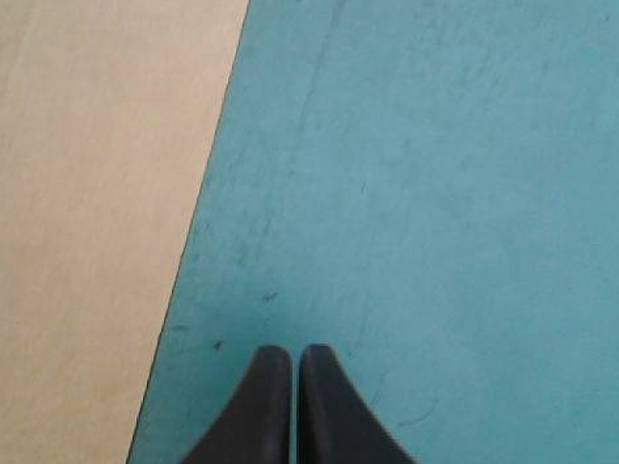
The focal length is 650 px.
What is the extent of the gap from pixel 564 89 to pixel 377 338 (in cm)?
15.7

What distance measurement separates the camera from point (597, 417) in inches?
12.05

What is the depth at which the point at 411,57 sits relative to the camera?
0.327 meters

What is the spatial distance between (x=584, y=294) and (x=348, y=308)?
0.113 meters

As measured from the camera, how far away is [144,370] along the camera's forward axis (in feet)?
0.953

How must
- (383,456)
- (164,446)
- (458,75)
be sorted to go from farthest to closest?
1. (458,75)
2. (164,446)
3. (383,456)

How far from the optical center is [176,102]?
0.312 metres

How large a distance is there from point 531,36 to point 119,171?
0.217 meters

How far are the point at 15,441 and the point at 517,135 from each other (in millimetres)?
273

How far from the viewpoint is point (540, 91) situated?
0.330 metres

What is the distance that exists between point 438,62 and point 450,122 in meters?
0.032

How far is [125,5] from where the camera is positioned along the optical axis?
318 millimetres

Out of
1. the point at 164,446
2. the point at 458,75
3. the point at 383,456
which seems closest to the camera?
the point at 383,456

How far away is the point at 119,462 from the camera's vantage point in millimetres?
283

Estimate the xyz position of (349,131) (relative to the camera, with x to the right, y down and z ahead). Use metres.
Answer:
(0.020, -0.049, 0.318)

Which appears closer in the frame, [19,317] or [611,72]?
[19,317]

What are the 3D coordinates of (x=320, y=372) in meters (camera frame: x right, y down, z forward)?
(0.002, 0.023, 0.106)

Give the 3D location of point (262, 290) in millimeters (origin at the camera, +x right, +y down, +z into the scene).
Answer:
(-22, 27, 302)

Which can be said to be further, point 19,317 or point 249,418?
point 19,317

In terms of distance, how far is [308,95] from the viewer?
0.319 metres

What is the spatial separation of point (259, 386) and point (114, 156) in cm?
22.9

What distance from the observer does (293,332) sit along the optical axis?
0.300 meters

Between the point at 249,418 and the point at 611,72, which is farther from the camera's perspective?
the point at 611,72
